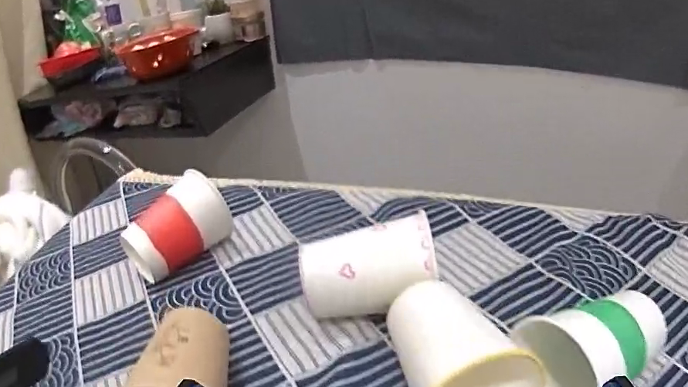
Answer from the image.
In 'from the camera, the brown cup seen at (187, 344) is on the ___ of the yellow-rimmed white cup seen at (474, 386)', which option is incorrect, left or right? Right.
To find the heart-print cup seen at (358, 271) in the image after spotting the brown cup seen at (187, 344), should I look right or left? Right.
When the yellow-rimmed white cup seen at (474, 386) and the heart-print cup seen at (358, 271) are slid together sideways, which edge of the heart-print cup seen at (358, 271) makes contact, right or left? Right.
In pixel coordinates where y counts downward from the top row, which of the heart-print cup seen at (358, 271) or the brown cup seen at (187, 344) has the smaller y value? The heart-print cup.
